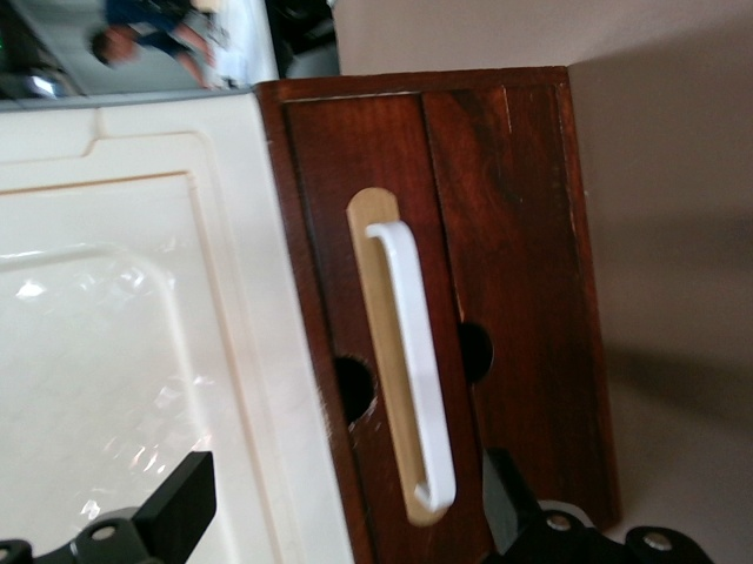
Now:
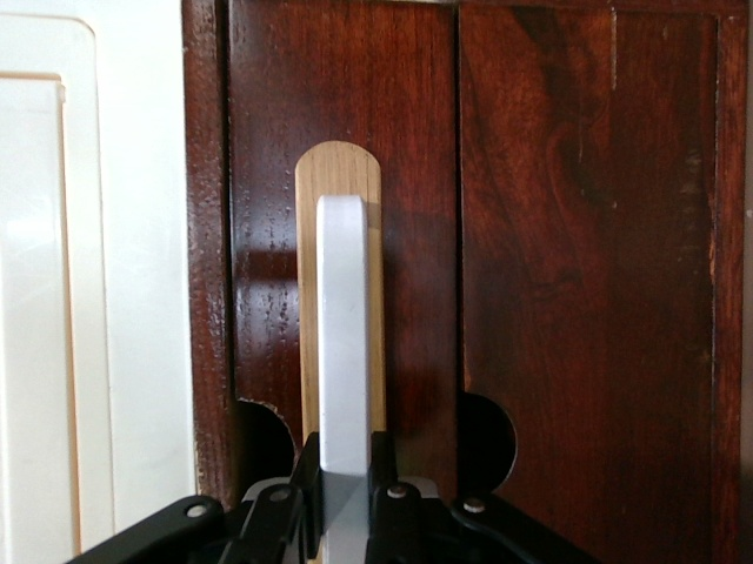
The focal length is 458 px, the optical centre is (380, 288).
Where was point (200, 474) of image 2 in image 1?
[321, 408]
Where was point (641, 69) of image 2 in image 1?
[523, 121]
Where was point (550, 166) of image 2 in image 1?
[485, 183]
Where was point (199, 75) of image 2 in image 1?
[280, 158]
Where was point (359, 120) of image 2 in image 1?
[377, 172]
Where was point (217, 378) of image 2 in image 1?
[323, 347]
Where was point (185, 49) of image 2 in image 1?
[269, 142]
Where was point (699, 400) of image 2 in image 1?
[577, 299]
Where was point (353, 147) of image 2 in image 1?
[380, 189]
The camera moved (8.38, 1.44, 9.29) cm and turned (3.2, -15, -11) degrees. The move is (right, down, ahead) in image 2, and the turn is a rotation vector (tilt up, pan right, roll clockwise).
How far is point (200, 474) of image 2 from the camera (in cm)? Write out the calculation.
In image 1: (321, 408)
Lens distortion: small
Corrected for the turn = (321, 408) rotated by (-3.2, 15, 11) degrees = (416, 433)
Disparity in x = 416 - 200 = 216 px
Pixels from centre = 416 - 380 = 36 px
Depth = (focal length * move right - pixels from centre * move ahead) / disparity = (458 * 8.38 - 36 * 9.29) / 216 = (3838.04 - 334.44) / 216 = 3503.6 / 216 = 16.2 cm
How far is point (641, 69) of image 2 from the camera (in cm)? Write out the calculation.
In image 1: (523, 121)
Lens distortion: small
Corrected for the turn = (523, 121) rotated by (-3.2, 15, 11) degrees = (697, 175)
Disparity in y = 175 - 69 = 106 px
Pixels from centre = 175 - 288 = -113 px
Depth = (focal length * move down - pixels from centre * move ahead) / disparity = (458 * 1.44 - (-113) * 9.29) / 106 = (659.52 - (-1049.77)) / 106 = 1709.29 / 106 = 16.1 cm
